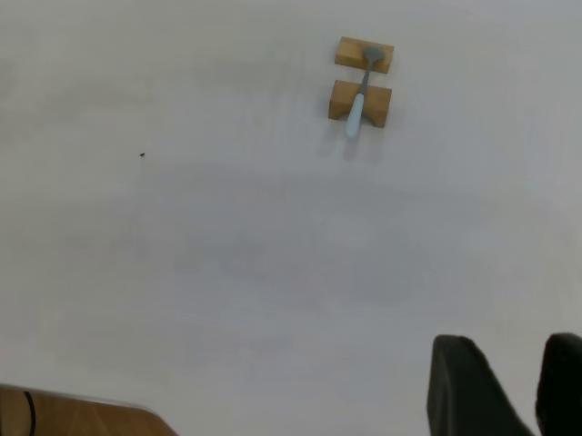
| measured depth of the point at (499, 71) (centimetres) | 62 |
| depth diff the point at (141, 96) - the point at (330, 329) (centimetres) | 12 |
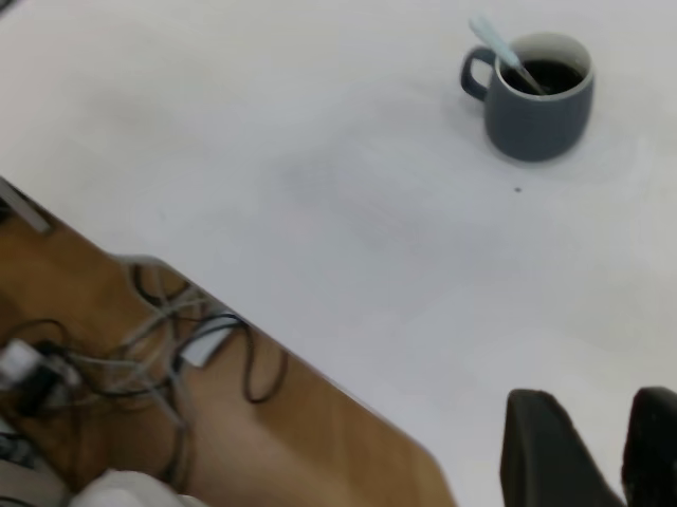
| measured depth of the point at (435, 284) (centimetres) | 55 |
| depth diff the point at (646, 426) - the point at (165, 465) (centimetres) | -124 |
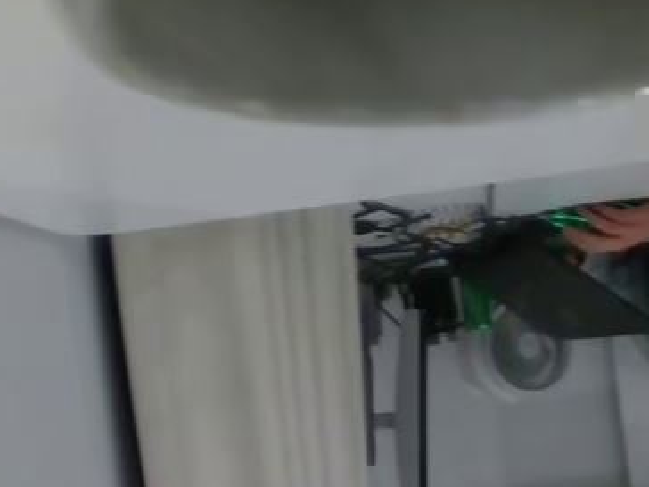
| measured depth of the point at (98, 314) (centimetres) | 78 |
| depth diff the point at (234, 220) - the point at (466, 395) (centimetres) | -192 |
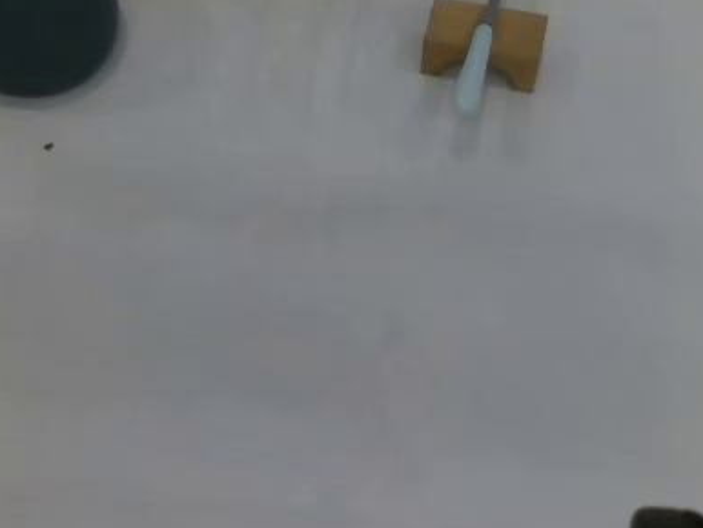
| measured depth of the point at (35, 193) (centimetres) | 54 |
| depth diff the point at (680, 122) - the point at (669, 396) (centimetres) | 8 |
